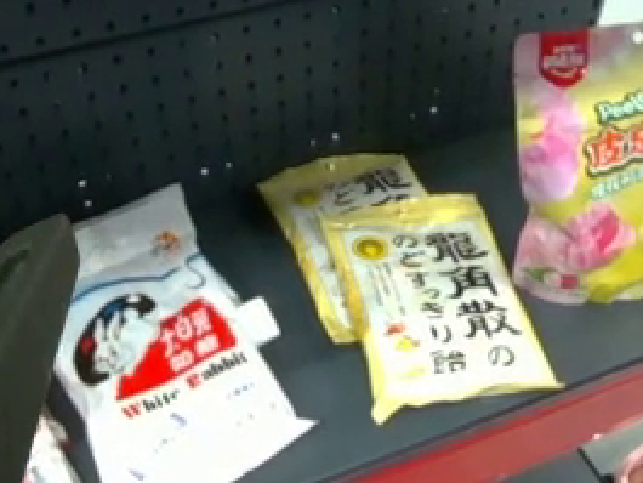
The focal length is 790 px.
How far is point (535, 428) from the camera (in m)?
0.544
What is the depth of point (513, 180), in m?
0.694
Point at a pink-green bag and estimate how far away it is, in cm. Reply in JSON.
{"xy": [636, 161], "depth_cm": 53.9}
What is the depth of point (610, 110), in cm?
51.8
